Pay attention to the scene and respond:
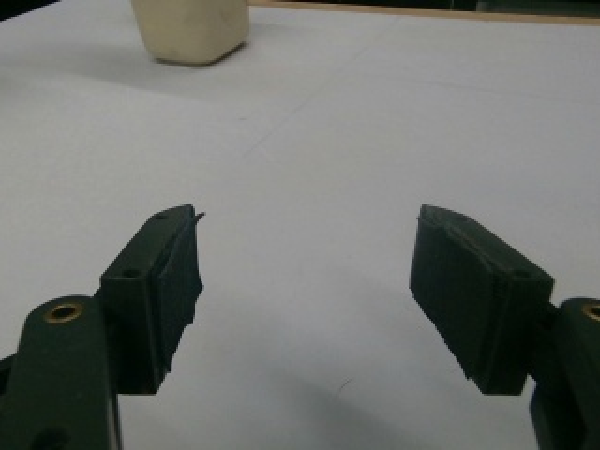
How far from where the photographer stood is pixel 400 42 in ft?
1.174

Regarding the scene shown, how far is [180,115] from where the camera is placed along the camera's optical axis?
0.280 m

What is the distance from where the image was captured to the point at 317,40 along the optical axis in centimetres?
37.6

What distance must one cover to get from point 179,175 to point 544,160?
0.194m

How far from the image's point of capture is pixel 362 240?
0.181m

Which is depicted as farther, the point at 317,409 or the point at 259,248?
the point at 259,248

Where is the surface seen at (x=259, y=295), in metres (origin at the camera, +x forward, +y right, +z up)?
(0.161, -0.016, -0.028)

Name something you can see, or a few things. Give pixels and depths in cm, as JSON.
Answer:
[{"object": "cup", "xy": [190, 29], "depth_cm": 32.0}]

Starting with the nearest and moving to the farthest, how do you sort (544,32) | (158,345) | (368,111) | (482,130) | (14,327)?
(158,345)
(14,327)
(482,130)
(368,111)
(544,32)

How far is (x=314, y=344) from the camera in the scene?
0.475 ft

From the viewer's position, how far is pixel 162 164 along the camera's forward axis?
23.6 centimetres

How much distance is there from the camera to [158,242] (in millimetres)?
80

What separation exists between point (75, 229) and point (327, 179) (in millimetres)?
130

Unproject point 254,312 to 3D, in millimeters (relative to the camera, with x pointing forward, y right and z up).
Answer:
(155, -18, -33)

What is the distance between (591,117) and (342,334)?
208 millimetres

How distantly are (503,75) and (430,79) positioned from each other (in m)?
0.049

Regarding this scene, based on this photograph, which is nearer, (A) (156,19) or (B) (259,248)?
(B) (259,248)

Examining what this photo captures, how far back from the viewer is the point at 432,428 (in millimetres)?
123
